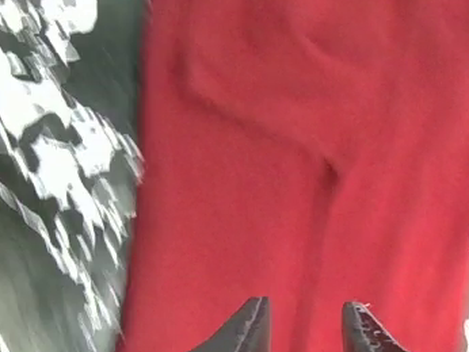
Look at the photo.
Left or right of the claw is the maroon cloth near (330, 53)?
right
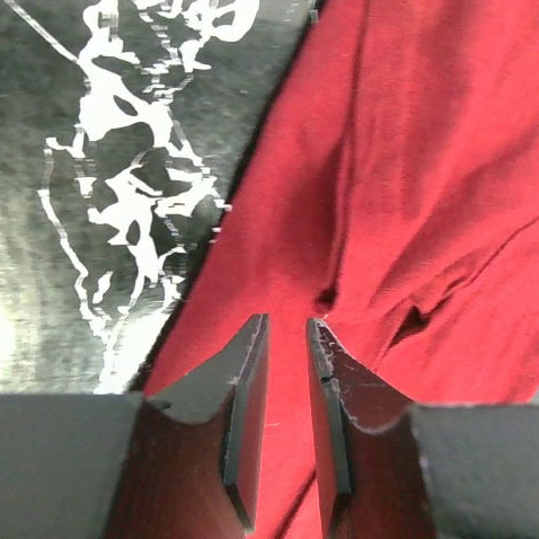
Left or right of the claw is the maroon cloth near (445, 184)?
right
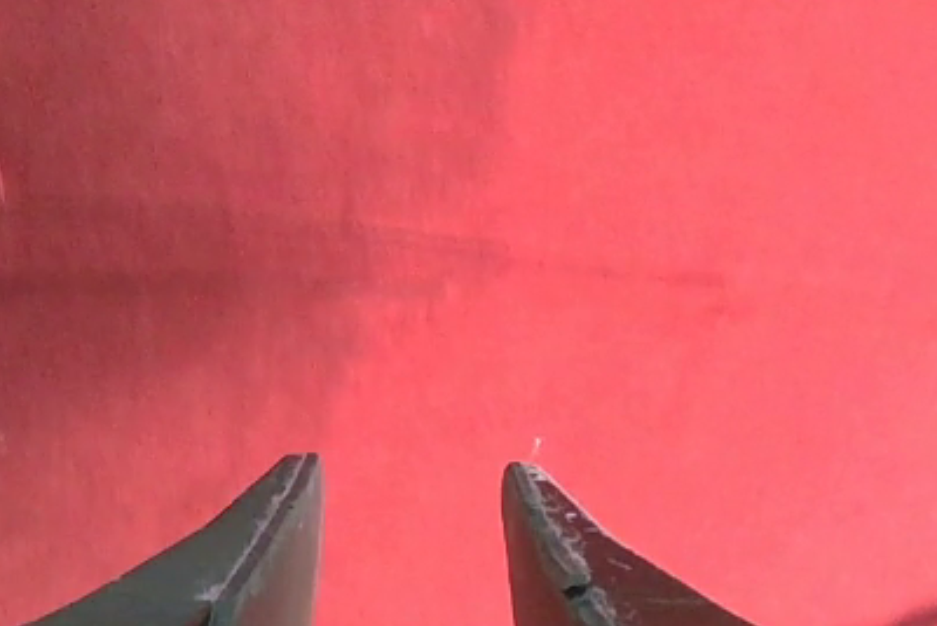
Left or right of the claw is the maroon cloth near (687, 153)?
right
